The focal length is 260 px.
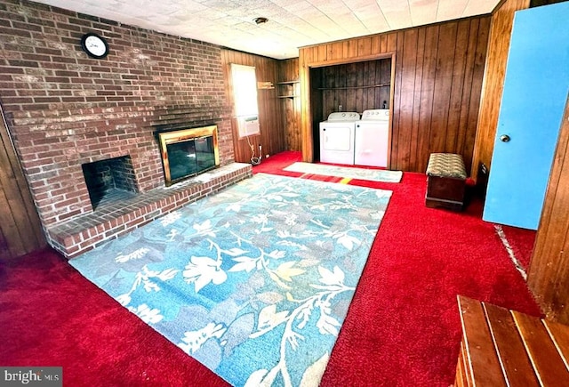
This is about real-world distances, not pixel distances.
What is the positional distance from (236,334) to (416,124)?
431 centimetres

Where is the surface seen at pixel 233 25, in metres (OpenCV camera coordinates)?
(-0.68, -2.22, 3.48)

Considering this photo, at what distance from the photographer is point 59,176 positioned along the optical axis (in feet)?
8.75

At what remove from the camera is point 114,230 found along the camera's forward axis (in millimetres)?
2752

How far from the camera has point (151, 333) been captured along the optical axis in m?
1.60

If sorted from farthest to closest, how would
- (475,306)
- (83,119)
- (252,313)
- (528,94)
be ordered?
(83,119), (528,94), (252,313), (475,306)

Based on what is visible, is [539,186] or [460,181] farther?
[460,181]

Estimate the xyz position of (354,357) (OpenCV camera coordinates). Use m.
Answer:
(0.37, 0.86, 1.38)

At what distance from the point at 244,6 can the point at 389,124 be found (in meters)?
3.00

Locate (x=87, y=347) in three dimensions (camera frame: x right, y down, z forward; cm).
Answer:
(-113, 89, 152)

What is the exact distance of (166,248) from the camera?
8.24 feet

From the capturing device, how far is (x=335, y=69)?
577 cm

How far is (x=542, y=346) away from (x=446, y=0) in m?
3.66

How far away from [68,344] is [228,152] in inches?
147

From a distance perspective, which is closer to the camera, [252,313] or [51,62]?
[252,313]

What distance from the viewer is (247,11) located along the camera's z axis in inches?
118

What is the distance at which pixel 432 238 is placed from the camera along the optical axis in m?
2.47

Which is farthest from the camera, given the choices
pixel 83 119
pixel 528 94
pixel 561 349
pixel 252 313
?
pixel 83 119

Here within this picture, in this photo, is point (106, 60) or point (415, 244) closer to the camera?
point (415, 244)

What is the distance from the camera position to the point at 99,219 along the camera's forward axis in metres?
2.75

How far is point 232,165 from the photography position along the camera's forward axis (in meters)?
4.71

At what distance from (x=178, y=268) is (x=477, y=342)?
203 centimetres

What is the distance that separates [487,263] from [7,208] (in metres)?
4.20
